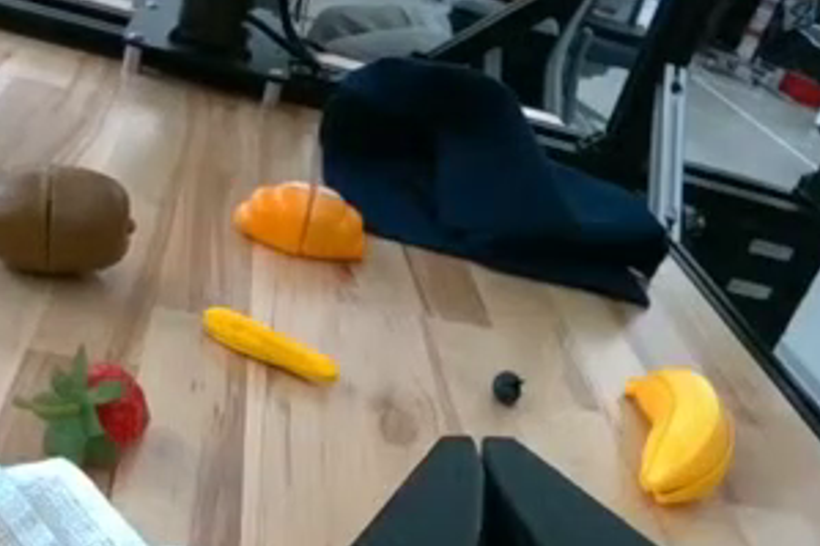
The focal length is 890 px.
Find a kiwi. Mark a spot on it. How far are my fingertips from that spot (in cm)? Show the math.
Where the fingertips would meet: at (493, 484), depth ≈ 11.0 cm
Kiwi: at (56, 226), depth ≈ 37.5 cm
Ahead = object depth - fingertip depth = 37.5 - 11.0 = 26.5 cm
Right of the fingertips ≈ -16.0 cm
Down from the fingertips ≈ -6.2 cm
Distance = √(ahead² + right² + down²) = √(26.5² + (-16.0)² + (-6.2)²) = 31.6 cm
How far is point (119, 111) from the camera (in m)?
0.593
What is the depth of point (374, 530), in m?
0.079
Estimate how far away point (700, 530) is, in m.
0.385
